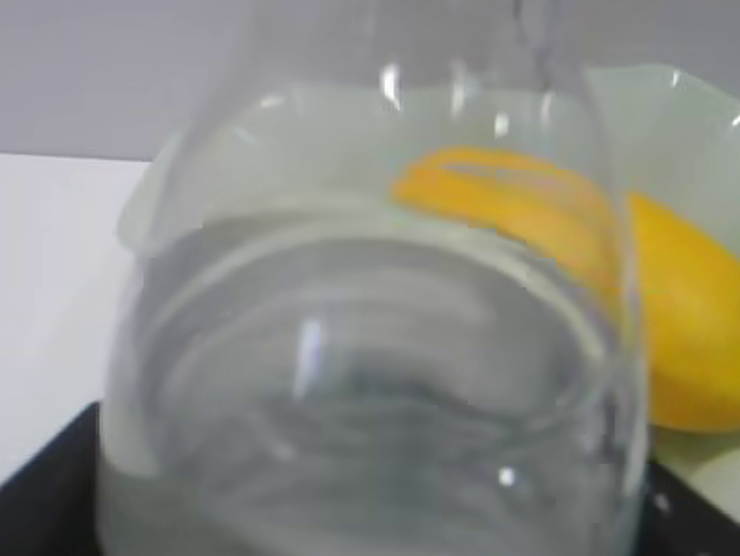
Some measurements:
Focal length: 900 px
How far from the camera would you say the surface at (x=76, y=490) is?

Maybe 93 mm.

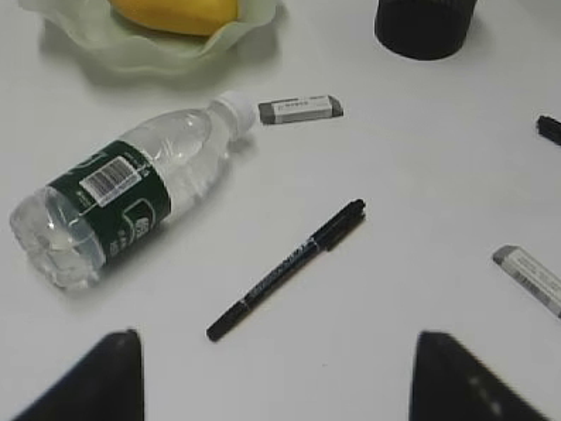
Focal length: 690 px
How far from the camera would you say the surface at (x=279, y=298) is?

Maybe 418 mm.

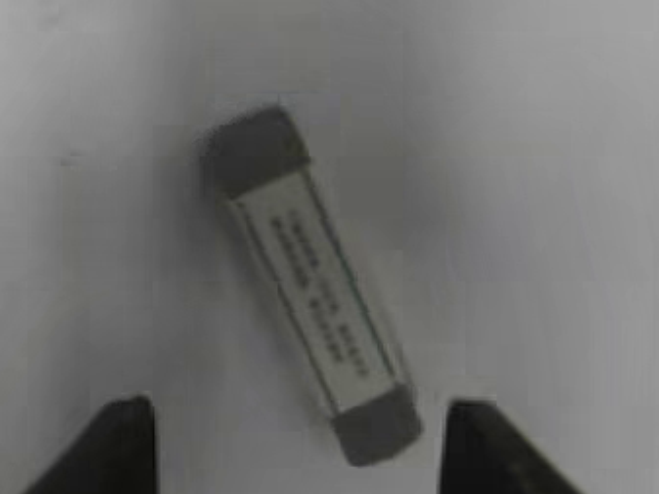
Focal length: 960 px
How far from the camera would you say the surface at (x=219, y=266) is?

Maybe 167 mm.

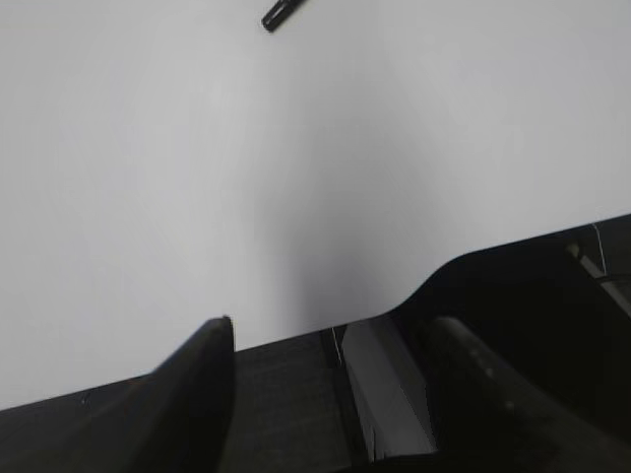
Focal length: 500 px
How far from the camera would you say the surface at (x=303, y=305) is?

Maybe 284 mm.

